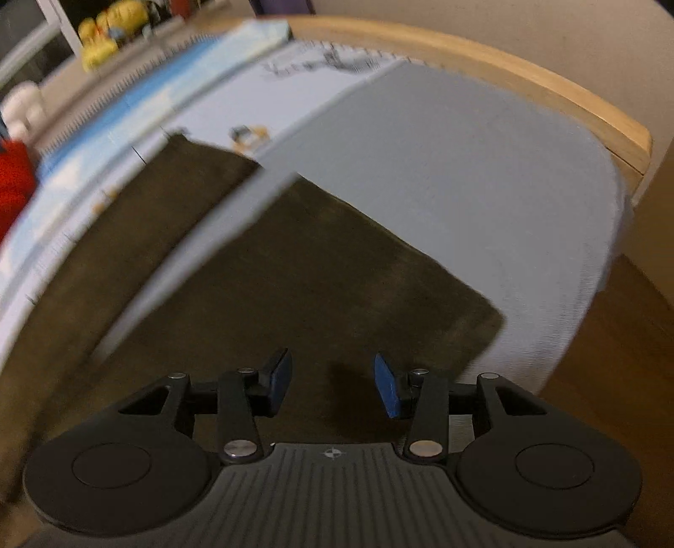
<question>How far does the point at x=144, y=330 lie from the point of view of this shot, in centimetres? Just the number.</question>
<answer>27</answer>
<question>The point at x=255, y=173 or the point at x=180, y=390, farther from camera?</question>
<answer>point at x=255, y=173</answer>
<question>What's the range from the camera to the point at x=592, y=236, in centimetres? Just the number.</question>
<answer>23</answer>
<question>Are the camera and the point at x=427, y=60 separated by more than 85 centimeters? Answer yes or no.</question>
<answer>no</answer>
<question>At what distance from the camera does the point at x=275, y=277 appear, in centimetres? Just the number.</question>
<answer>27</answer>
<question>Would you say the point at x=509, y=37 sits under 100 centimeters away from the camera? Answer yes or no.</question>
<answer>yes</answer>
